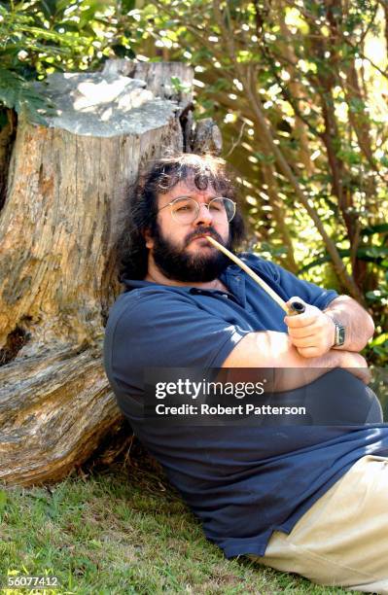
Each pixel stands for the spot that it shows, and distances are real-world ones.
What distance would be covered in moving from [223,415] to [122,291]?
0.97 metres

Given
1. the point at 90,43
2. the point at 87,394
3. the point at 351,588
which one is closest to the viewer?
the point at 351,588

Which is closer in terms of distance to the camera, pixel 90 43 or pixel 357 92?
pixel 90 43

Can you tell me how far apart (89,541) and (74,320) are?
36.5 inches

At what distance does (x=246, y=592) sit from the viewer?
2635 mm

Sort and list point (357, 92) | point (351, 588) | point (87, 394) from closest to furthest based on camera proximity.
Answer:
point (351, 588) → point (87, 394) → point (357, 92)

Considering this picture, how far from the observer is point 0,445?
313 cm

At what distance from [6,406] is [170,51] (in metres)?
3.44

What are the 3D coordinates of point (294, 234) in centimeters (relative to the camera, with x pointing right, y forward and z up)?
(70, 611, 44)

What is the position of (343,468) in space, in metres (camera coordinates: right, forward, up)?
(0.47, 2.72, -0.53)

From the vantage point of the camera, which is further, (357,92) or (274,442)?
(357,92)

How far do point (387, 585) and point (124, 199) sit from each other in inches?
68.7

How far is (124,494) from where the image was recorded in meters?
3.32

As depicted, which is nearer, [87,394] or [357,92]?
[87,394]

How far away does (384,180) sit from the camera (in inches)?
200

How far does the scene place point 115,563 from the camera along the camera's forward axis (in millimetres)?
2676

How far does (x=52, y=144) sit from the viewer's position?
3.44m

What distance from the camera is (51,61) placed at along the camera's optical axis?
4023 mm

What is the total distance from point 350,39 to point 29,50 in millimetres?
1969

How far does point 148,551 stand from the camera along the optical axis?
2.84 metres

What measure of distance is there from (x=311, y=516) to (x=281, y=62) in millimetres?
3102

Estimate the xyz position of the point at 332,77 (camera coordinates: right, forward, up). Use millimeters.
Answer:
(816, 5164, 1302)

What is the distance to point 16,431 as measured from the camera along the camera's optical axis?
317cm
